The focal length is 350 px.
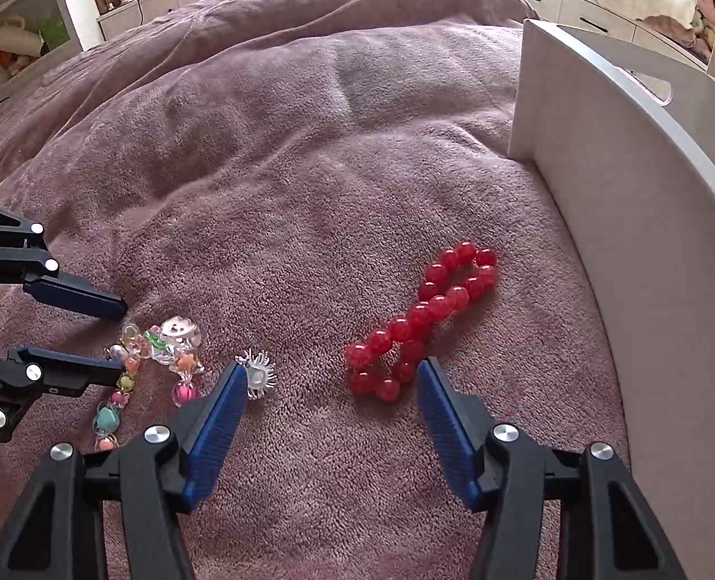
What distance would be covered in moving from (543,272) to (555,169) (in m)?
0.07

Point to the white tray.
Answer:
(673, 261)

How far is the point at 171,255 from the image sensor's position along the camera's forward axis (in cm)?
16.1

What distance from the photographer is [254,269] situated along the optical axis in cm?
15.7

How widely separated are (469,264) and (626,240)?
75mm

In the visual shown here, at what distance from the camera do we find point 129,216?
0.18 m

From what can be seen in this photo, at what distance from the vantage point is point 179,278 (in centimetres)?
15.4

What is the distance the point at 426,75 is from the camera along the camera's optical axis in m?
0.23

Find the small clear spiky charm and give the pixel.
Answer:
(257, 373)

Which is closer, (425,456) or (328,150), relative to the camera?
(425,456)

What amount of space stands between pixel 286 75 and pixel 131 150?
132 mm

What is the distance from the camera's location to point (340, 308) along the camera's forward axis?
147 millimetres

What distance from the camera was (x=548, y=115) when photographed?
0.16m

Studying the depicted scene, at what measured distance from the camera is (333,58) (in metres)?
0.24

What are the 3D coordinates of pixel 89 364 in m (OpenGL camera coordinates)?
(-0.115, -0.034, -0.114)

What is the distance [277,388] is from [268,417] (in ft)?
0.04

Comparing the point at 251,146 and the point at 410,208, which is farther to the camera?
the point at 251,146

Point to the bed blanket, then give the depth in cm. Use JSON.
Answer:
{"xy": [277, 171], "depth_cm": 19.1}

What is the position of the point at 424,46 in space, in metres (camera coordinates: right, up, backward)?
(0.064, 0.216, -0.250)

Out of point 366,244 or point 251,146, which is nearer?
point 366,244
